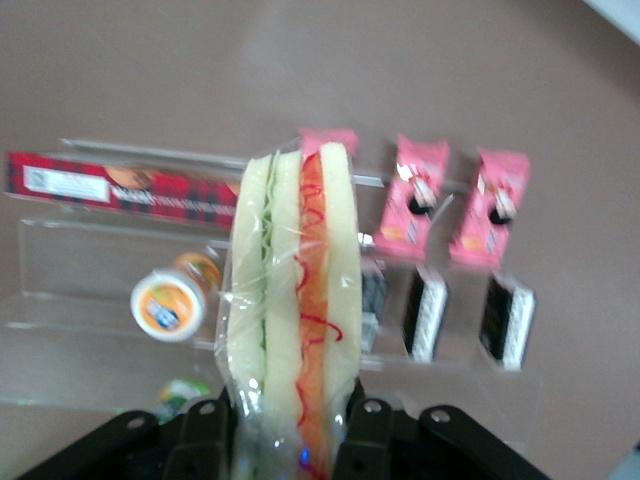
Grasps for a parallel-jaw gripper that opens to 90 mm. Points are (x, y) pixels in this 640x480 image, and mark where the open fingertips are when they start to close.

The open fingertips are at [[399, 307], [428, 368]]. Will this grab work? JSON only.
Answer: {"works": false, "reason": "slips"}

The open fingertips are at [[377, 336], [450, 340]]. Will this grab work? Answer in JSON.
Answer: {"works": true}

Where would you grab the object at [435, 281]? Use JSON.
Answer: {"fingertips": [[398, 348], [447, 273]]}

